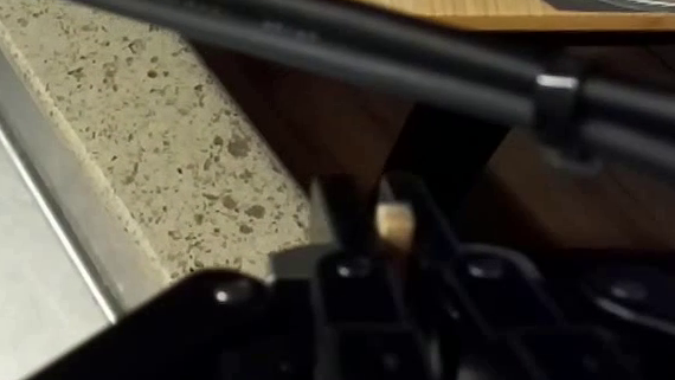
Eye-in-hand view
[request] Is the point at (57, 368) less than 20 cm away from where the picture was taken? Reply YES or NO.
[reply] YES
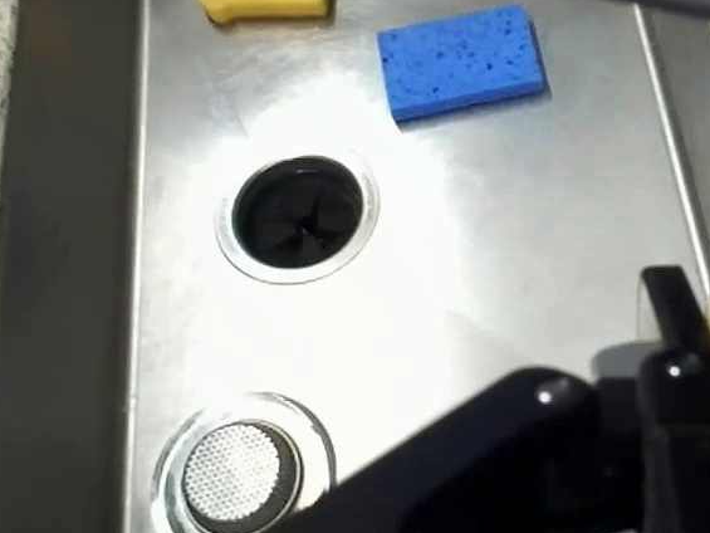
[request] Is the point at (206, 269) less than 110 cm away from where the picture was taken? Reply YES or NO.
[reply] YES
